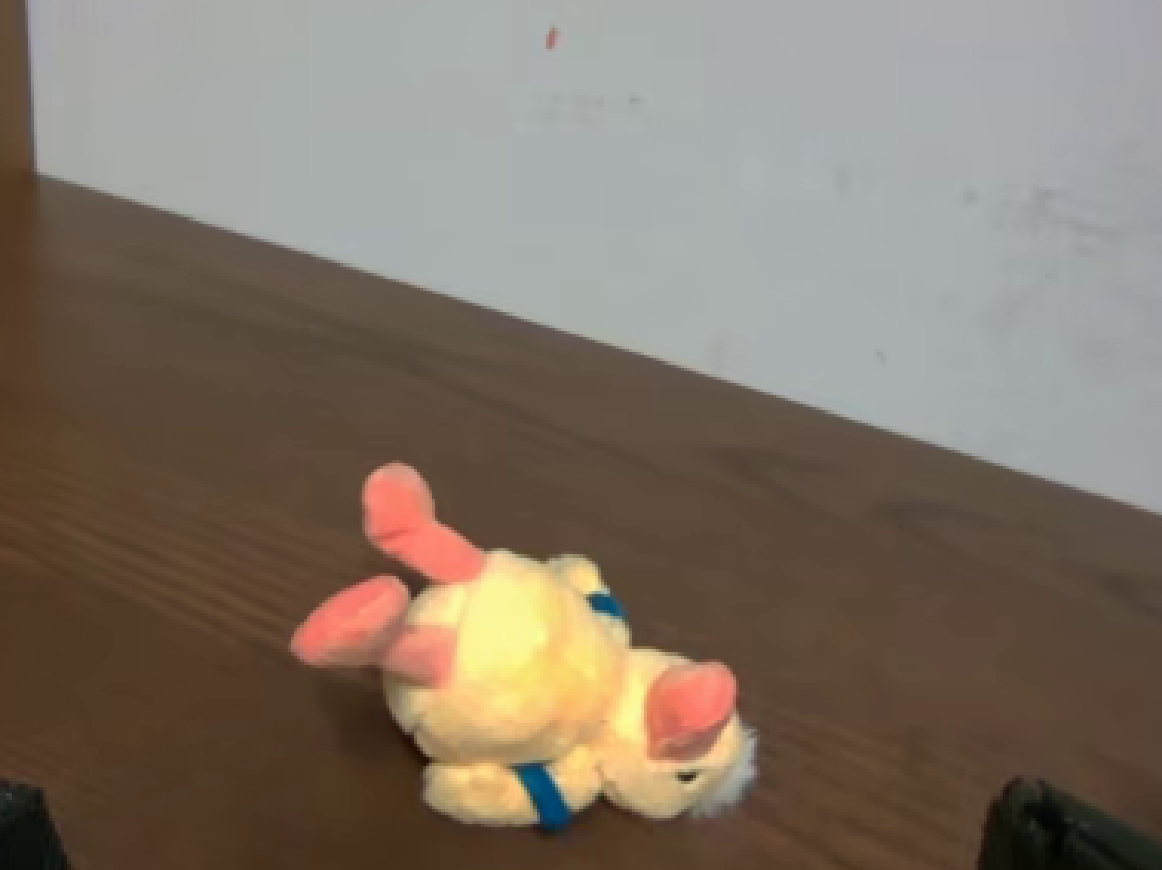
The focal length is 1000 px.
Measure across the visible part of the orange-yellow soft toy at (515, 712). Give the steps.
Actual size ≈ 9.0 cm
Opposite edges: (459, 820), (593, 565)
Apparent size = sqrt((593 - 459)^2 + (820 - 565)^2) = 288 px
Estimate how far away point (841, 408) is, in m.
0.596
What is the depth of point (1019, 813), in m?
0.091
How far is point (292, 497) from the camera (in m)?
0.425
